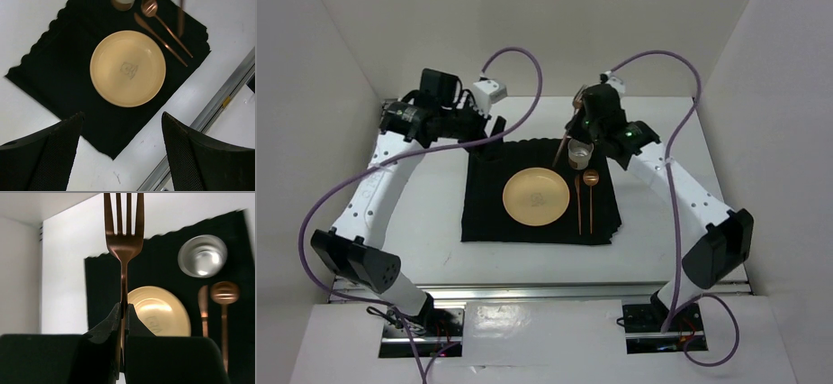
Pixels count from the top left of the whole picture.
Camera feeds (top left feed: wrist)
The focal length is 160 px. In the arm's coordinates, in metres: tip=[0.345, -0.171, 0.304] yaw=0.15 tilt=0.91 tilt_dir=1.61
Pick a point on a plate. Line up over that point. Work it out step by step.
Plate: at (127, 68)
Spot straight below the gripper: (111, 105)
Gap right in the picture ≈ 0.043 m
Gap up in the picture ≈ 0.101 m
Picture right, in the arm's axes = (cos(yaw), sin(yaw)) = (cos(0.15), sin(0.15)) = (0.989, 0.149)
Picture up, in the arm's axes = (-sin(yaw), cos(yaw)) = (-0.149, 0.989)
Move = gap right · picture right + gap up · picture up = 0.043 · (0.989, 0.149) + 0.101 · (-0.149, 0.989) = (0.027, 0.106) m
Goal = tip + move = (0.345, -0.171) + (0.027, 0.106) = (0.372, -0.065) m
Length of the move = √(0.027² + 0.106²) = 0.109 m
Already lined up (within 0.02 m)? 0.109 ≥ 0.02, so no
